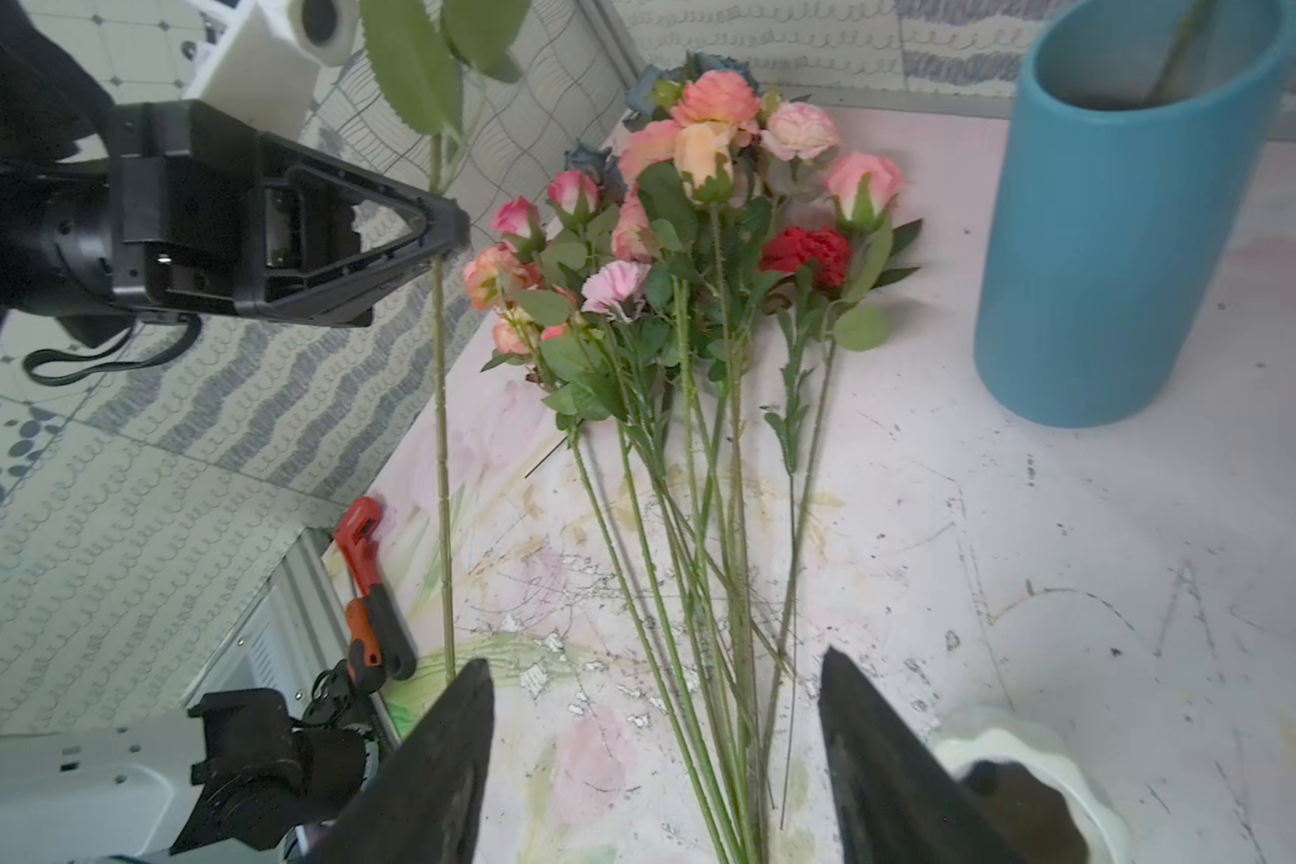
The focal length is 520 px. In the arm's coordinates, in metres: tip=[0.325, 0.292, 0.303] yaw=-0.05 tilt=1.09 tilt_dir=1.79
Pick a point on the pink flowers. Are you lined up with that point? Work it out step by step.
Pink flowers: at (687, 196)
Spot straight below the gripper: (866, 723)
Offset right in the image: about -0.055 m
Offset up in the image: about 0.337 m
Image right, in the arm's axes = (cos(yaw), sin(yaw)) = (cos(-0.05), sin(-0.05)) = (0.999, -0.050)
Image up, in the arm's axes = (-sin(yaw), cos(yaw)) = (0.050, 0.999)
Move = offset right * image right + offset up * image up = -0.055 * (0.999, -0.050) + 0.337 * (0.050, 0.999) = (-0.038, 0.339) m
New position = tip + move = (0.325, 0.292) + (-0.038, 0.339) = (0.287, 0.631) m
Length of the move = sqrt((-0.038)^2 + 0.339^2) = 0.341 m
Lined up (within 0.02 m)? 0.341 >= 0.02, so no
